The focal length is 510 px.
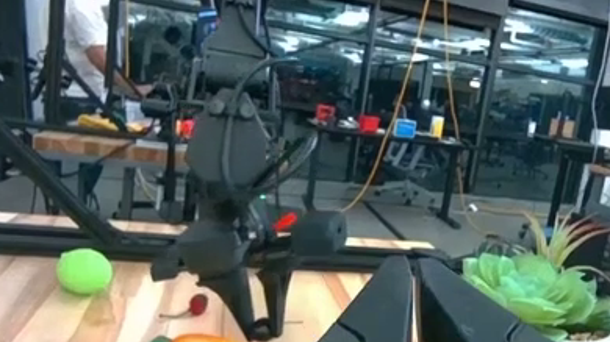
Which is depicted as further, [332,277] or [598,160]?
[598,160]

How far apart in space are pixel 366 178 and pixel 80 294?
3765 mm

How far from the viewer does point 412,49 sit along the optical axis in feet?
14.687

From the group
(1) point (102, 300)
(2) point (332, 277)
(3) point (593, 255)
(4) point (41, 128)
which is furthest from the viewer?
(3) point (593, 255)

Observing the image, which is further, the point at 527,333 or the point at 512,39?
the point at 512,39

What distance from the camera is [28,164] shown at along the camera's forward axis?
29.21 inches

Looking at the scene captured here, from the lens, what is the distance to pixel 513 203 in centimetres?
451.2

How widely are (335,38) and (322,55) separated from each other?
186 millimetres

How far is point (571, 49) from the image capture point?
4467 millimetres

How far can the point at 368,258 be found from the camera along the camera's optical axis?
2.692ft

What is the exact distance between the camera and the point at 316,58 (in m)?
4.503

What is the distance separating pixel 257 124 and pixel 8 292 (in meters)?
0.385

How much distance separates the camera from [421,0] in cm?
440.7

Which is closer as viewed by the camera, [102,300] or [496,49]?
[102,300]

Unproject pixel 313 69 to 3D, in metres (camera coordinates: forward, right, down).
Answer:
(4.512, 0.092, -0.883)

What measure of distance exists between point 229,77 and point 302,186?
356.5 cm

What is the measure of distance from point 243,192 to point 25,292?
33.8 cm

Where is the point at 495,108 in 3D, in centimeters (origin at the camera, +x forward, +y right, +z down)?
(452.8, 175.4, -58.1)

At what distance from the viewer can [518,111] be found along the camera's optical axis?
4.527 metres

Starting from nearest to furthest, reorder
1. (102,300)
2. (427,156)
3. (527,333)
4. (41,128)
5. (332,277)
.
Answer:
(527,333) < (102,300) < (332,277) < (41,128) < (427,156)

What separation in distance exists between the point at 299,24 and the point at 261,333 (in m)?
4.230

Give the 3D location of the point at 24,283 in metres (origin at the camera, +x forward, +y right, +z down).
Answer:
(0.636, -0.323, 0.132)

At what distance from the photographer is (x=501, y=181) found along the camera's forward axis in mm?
4601
